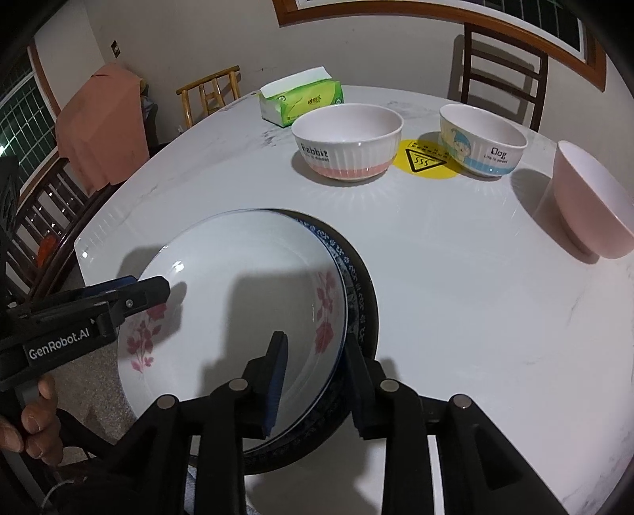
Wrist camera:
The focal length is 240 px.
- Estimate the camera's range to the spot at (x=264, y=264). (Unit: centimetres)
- 17.8 centimetres
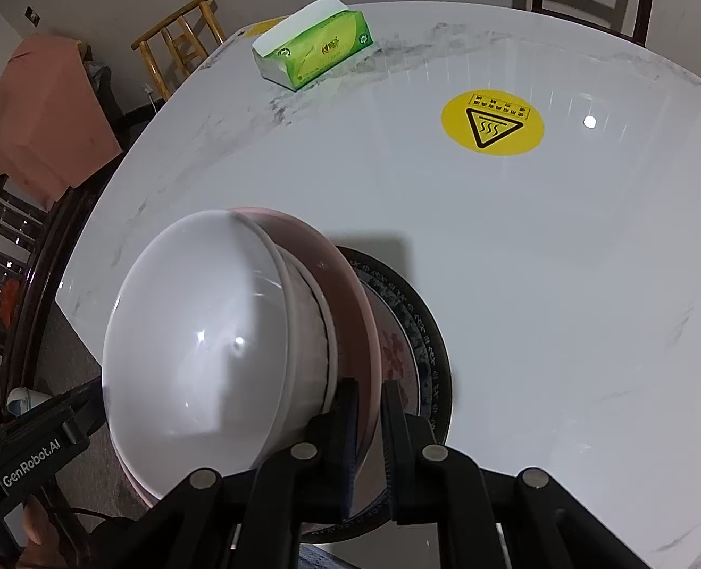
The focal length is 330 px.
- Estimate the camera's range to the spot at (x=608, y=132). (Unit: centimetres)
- 21.7 centimetres
